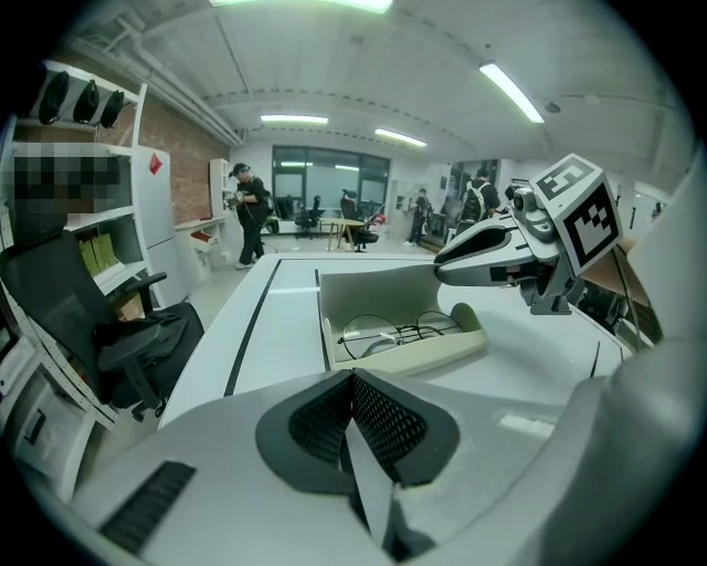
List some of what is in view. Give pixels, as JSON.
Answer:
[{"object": "glasses case", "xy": [403, 331]}]

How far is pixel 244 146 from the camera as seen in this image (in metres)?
3.120

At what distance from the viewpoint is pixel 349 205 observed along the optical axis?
8.021 ft

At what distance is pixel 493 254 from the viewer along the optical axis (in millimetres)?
127

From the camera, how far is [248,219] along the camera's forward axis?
6.580 feet

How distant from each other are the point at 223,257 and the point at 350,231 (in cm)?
214.3

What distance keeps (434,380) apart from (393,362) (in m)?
0.042

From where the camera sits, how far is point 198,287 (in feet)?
5.453

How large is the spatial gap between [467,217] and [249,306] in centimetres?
261.8

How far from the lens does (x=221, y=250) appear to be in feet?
7.749

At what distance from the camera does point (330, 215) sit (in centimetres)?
444.0

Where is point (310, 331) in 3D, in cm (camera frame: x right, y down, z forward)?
(-4.2, 4.8, 16.4)

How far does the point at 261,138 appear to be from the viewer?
3132mm

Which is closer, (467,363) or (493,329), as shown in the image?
(467,363)

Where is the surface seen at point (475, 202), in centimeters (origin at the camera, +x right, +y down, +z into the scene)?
(163.2, -108.1, 178.1)

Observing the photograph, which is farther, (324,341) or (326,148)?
(326,148)

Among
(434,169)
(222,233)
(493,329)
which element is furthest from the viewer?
(434,169)

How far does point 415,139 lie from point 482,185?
202.4 centimetres
